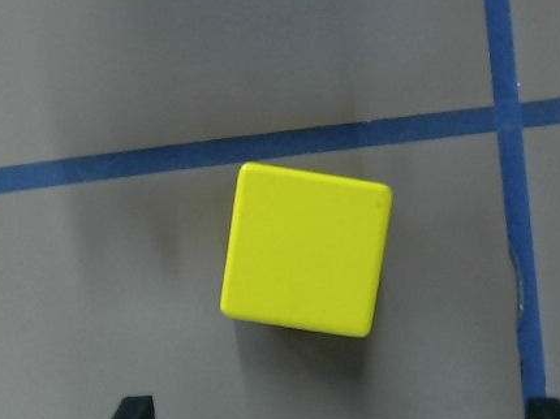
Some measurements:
Judging by the image, how wide do you think the block is (millimeters)? -> 49 mm
Looking at this photo, what's the depth of the block (millimeters)? -> 188 mm
